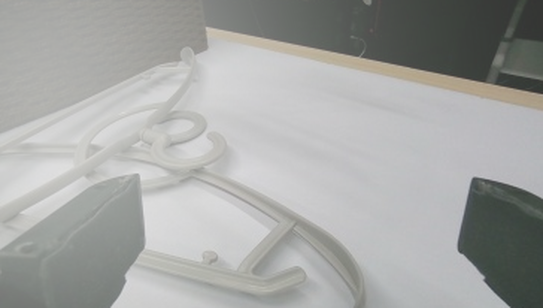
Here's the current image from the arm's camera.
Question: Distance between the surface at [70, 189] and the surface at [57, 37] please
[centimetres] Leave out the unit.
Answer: 19.5

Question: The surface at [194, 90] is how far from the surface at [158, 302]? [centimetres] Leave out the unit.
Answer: 28.9

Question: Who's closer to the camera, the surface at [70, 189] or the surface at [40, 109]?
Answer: surface at [70, 189]

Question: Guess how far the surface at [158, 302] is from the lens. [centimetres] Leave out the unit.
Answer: 19.0

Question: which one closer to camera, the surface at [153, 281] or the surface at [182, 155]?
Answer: surface at [153, 281]

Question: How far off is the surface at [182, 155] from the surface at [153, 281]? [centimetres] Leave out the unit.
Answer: 13.1

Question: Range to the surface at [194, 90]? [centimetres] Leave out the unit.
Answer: 42.1

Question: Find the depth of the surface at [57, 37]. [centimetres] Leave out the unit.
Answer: 36.3

